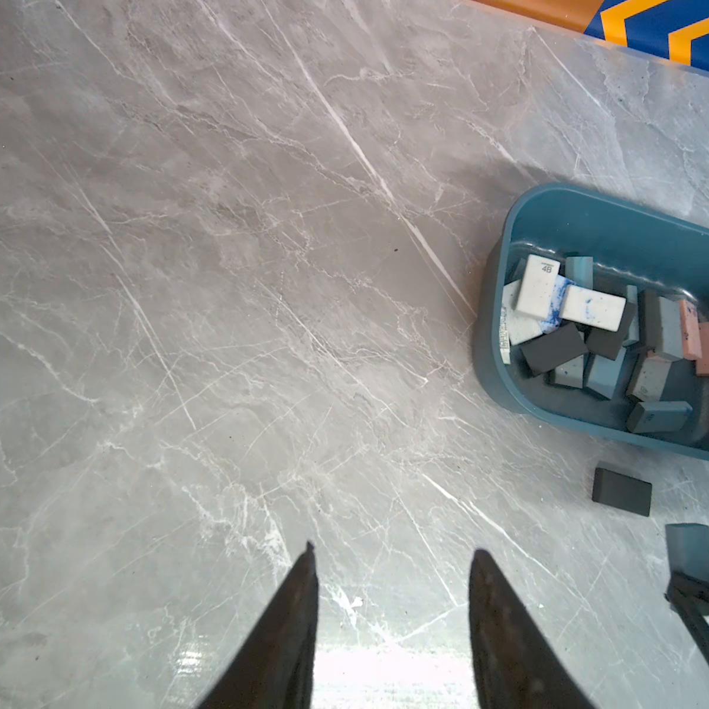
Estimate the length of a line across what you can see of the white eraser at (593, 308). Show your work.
Actual size ≈ 4.7 cm
Edge pixels: (563, 301), (621, 315)
Apparent size = √((621 - 563)² + (315 - 301)²) = 60 px
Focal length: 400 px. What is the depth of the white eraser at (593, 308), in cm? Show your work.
Distance from the camera = focal length · actual size / apparent size = 400 · 4.7 / 60 = 31.3 cm
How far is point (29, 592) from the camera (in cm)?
24.0
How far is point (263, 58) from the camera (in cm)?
33.9
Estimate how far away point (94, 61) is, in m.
0.312
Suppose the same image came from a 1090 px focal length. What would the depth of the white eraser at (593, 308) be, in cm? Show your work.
Distance from the camera = focal length · actual size / apparent size = 1090 · 4.7 / 60 = 85.4 cm
